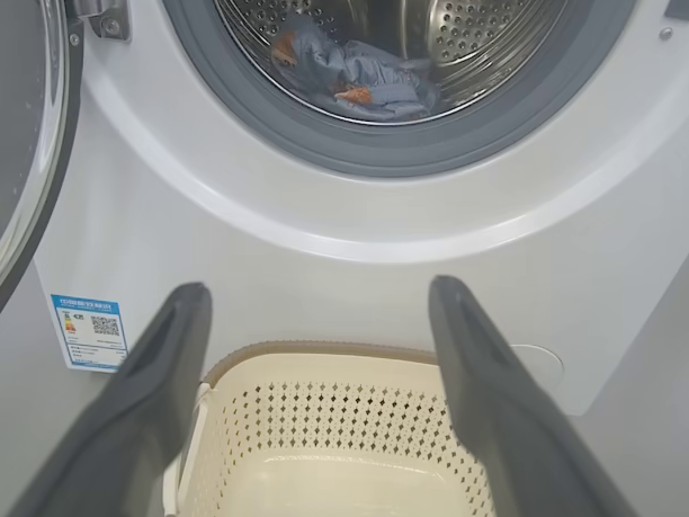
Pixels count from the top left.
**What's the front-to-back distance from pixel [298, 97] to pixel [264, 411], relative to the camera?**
8.2 cm, approximately.

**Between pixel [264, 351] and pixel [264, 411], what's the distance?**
It's about 7.1 cm.

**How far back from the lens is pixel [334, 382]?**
Estimated at 52.4 cm.

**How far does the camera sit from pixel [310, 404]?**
That's 53.8 cm.

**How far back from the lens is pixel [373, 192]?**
Around 45.4 cm.

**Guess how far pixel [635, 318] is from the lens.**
51.8 cm, roughly.

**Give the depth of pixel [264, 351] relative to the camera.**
It's about 49.4 cm away.

